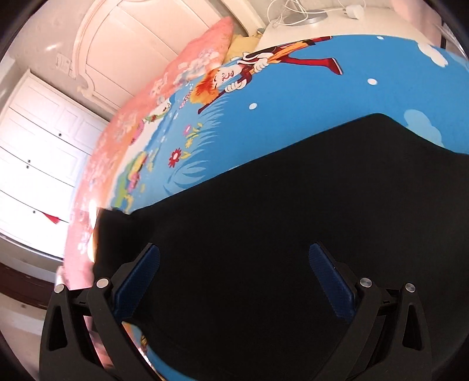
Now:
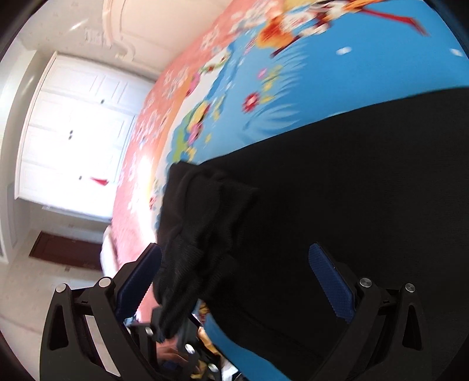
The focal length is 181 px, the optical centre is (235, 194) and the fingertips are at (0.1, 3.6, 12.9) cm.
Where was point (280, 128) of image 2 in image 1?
[190, 183]
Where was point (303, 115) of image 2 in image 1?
[209, 170]
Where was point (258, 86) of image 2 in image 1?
[183, 142]
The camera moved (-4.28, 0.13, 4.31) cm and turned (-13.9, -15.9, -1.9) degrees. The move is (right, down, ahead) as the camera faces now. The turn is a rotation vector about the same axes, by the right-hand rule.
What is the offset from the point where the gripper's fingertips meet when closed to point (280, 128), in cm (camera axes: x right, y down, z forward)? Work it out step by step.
In image 1: (190, 183)
Lens distortion: too large to triangulate
Estimated depth: about 19.4 cm
Right of the camera: about 5.1 cm
Down from the camera: about -7.5 cm
Offset = (right, down, depth) - fingertips = (5.1, -7.5, 19.4) - (0.1, 3.6, 12.9) = (5.0, -11.1, 6.5) cm
Is that point where the fingertips would close? no
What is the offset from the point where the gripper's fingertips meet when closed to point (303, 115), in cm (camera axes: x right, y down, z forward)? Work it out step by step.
In image 1: (209, 170)
Lens distortion: too large to triangulate
Estimated depth: about 17.3 cm
Right of the camera: about 7.4 cm
Down from the camera: about -8.6 cm
Offset = (right, down, depth) - fingertips = (7.4, -8.6, 17.3) - (0.1, 3.6, 12.9) = (7.3, -12.2, 4.4) cm
Is that point where the fingertips would close? no
